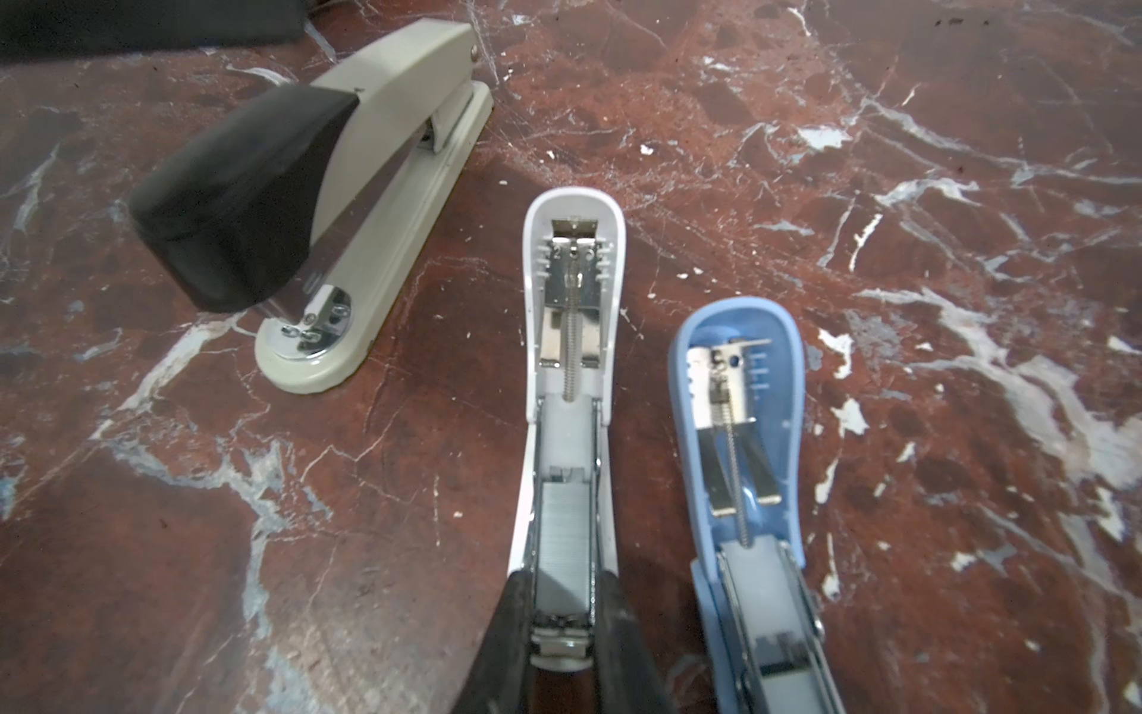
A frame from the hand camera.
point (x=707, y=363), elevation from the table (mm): 35
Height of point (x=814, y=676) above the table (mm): 15
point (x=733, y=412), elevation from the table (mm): 27
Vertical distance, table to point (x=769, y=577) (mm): 15
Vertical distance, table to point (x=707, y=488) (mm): 22
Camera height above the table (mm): 120
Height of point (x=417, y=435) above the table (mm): 0
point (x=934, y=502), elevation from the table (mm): 0
